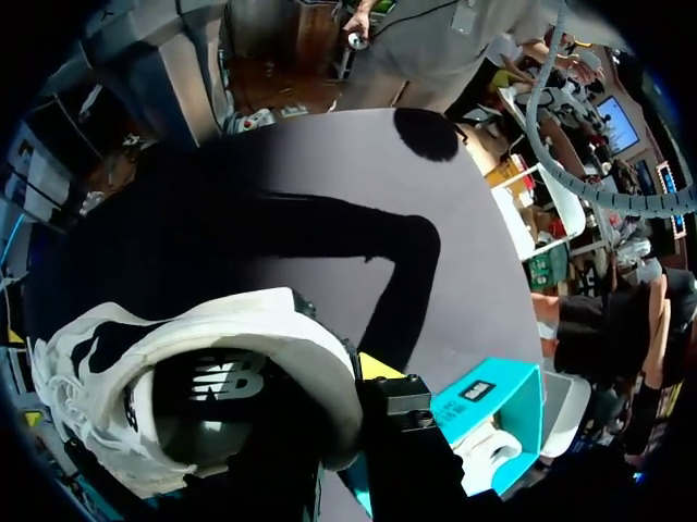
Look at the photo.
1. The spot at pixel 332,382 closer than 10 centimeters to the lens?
Yes
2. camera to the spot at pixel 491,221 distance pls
48.9 centimeters
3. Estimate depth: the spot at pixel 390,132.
47.7 centimeters
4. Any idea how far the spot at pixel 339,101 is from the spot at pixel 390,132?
44.7 centimeters
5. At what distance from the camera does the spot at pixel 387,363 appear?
36.7 centimeters
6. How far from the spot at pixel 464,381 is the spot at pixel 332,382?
42.2 centimeters
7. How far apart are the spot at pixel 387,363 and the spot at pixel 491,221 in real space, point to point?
42.5 centimeters
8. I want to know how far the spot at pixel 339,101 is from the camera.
74.4 centimeters
